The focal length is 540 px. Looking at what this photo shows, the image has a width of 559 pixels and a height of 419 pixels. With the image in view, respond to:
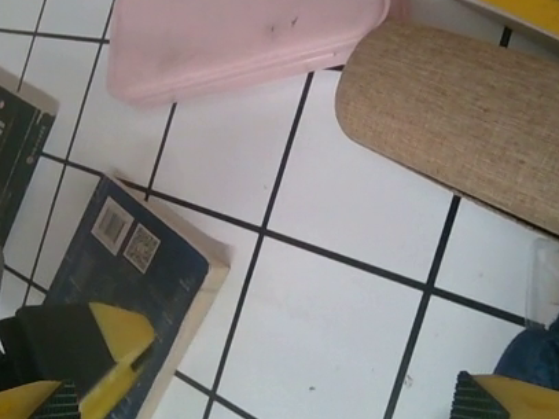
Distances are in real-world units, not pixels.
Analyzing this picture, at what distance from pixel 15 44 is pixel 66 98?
110 millimetres

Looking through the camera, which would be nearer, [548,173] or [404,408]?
[548,173]

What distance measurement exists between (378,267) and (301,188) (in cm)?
6.3

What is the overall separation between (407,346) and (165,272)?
0.151 m

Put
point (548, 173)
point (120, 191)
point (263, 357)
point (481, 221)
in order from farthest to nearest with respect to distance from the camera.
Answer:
point (120, 191), point (263, 357), point (481, 221), point (548, 173)

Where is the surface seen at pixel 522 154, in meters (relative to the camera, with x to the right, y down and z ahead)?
(0.094, -0.021, 0.213)

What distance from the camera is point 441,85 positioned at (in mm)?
233

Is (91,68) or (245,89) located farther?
(91,68)

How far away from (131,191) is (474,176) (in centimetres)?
23.5

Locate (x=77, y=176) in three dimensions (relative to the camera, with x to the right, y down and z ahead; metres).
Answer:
(-0.156, -0.025, 0.411)

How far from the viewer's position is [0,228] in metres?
0.435

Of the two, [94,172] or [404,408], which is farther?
[94,172]

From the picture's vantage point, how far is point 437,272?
25.8 centimetres

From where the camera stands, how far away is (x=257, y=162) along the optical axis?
32.2 centimetres

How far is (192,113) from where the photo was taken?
357 mm

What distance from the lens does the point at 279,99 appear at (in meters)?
0.321

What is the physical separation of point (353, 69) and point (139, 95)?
163 mm

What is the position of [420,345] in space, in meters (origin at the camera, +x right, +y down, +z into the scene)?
(0.066, 0.063, 0.256)

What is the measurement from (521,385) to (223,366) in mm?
246

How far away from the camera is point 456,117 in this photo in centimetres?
22.8

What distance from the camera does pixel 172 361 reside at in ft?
1.063

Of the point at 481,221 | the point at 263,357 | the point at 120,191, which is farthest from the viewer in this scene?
the point at 120,191

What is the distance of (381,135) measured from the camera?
24.6 centimetres
